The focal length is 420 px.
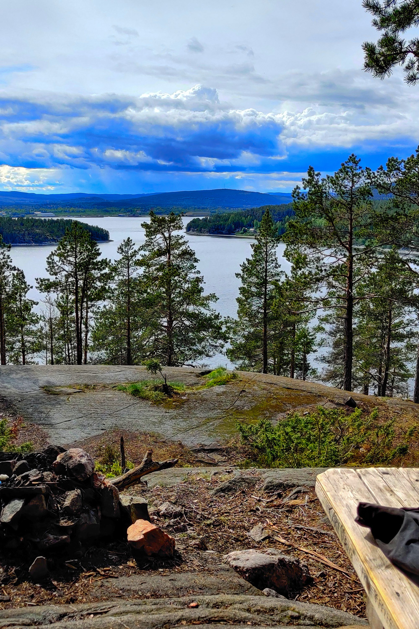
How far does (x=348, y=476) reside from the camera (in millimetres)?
2707

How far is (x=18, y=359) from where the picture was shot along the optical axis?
38000 mm

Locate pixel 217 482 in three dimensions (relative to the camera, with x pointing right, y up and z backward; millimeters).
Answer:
(106, -2288, -5707)

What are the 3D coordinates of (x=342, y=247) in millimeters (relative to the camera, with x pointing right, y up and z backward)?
(5408, 2717, -16969)

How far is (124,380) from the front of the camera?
15531 mm

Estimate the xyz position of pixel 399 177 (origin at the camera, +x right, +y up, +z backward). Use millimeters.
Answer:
(6472, 4650, -14188)

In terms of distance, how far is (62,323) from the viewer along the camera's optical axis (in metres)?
34.1

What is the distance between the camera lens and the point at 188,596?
2.77 meters

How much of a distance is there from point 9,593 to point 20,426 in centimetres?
945

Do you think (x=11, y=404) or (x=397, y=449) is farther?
(x=11, y=404)

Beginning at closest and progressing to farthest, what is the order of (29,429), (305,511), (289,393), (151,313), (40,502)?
(40,502), (305,511), (29,429), (289,393), (151,313)

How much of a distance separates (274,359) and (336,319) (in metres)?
5.71

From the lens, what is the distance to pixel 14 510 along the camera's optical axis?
10.2 ft

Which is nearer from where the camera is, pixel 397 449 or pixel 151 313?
pixel 397 449

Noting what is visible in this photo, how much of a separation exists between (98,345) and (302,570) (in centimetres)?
2685

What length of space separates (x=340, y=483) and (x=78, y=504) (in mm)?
2145

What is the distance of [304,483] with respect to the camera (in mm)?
5320

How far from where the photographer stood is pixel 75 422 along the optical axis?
11.5 m

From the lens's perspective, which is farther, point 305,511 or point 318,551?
point 305,511

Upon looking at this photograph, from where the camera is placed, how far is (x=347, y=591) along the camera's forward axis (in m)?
3.18

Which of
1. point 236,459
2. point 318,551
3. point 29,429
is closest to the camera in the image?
point 318,551

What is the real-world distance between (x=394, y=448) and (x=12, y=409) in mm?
10427

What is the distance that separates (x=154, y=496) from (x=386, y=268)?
1424 cm
